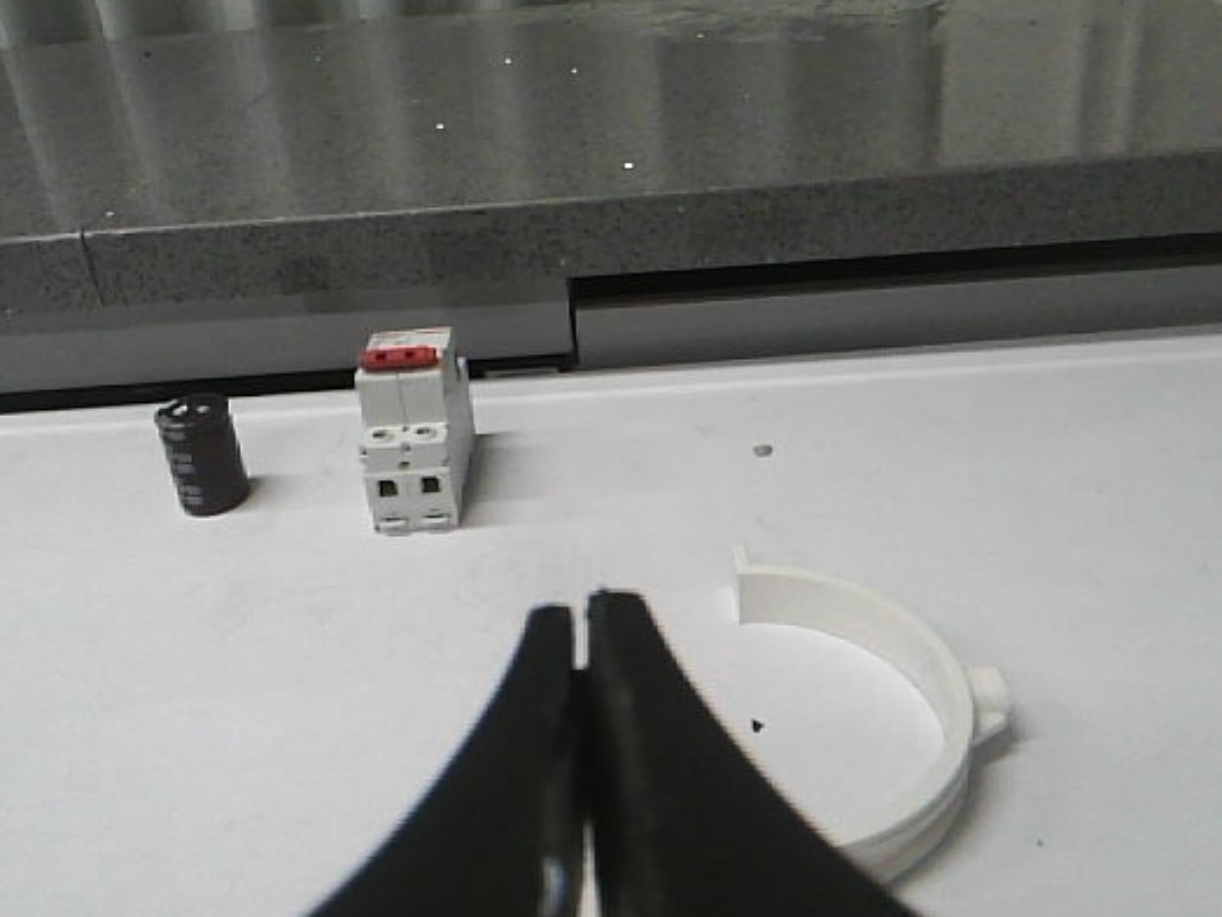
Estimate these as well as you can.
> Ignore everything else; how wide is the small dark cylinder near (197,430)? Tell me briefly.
Around 29 millimeters across.
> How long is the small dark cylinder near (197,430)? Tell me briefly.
Around 53 millimeters, longest side.
